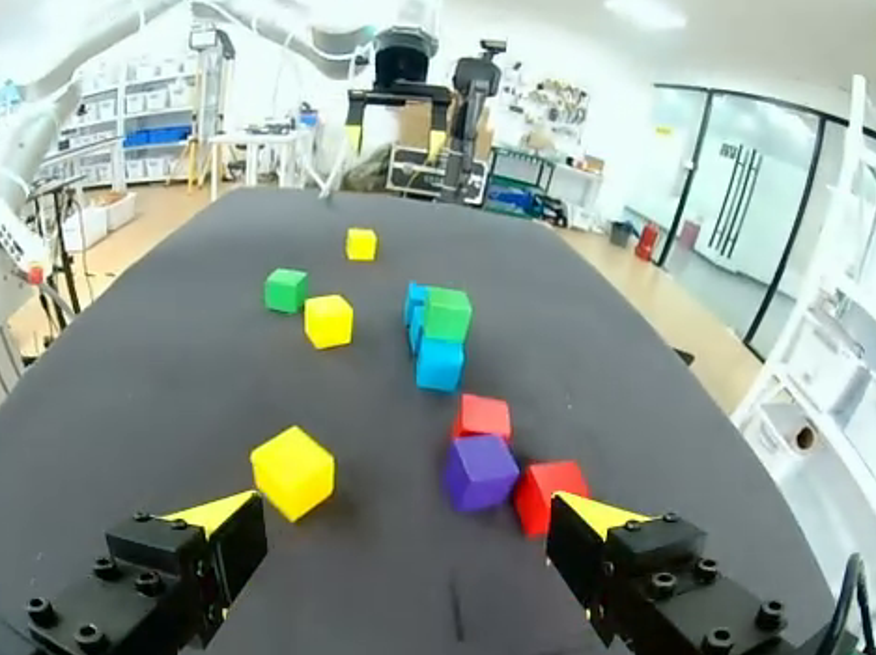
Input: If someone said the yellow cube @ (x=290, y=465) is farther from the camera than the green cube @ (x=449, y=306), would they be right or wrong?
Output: wrong
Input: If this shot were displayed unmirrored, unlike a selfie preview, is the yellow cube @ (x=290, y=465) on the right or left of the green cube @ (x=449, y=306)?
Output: left
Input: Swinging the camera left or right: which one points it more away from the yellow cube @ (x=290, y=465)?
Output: right
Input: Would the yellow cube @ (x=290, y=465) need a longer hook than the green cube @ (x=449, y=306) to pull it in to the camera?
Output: no
